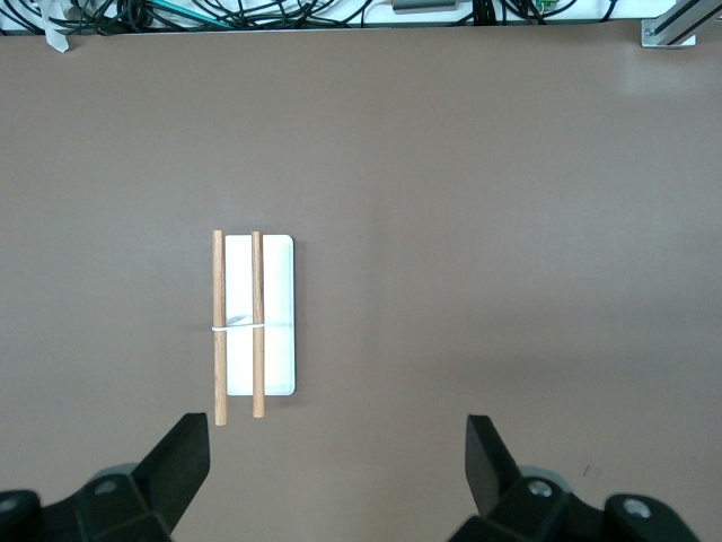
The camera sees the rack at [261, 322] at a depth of 56.2 cm.
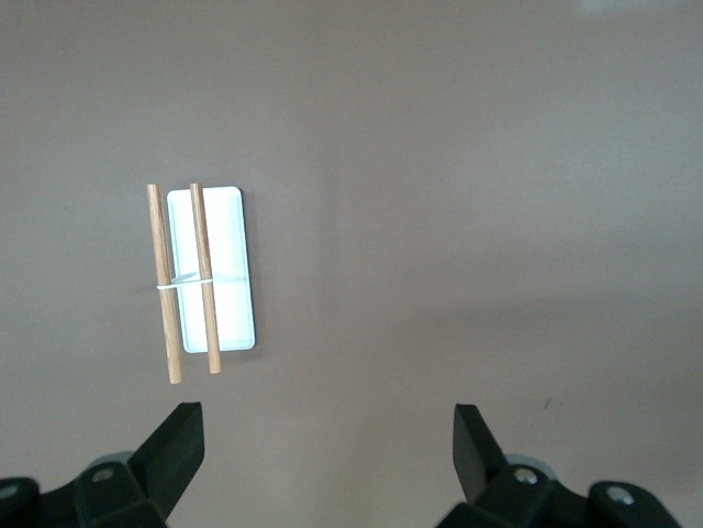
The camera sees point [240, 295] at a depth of 63.0 cm.
